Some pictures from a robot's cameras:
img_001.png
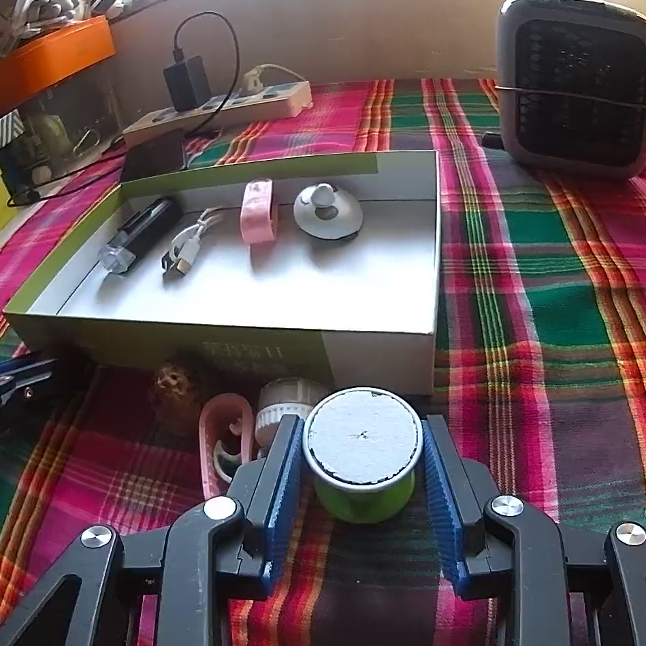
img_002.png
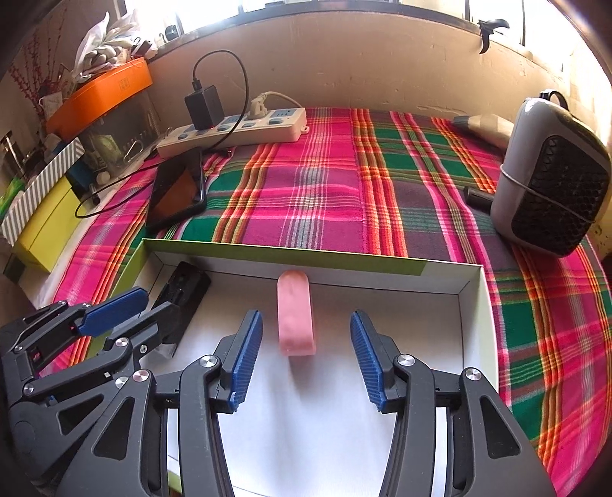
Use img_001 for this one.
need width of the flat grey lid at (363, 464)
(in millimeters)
It measures about 33 mm.

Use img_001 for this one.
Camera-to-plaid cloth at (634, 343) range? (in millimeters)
It's about 162 mm away.

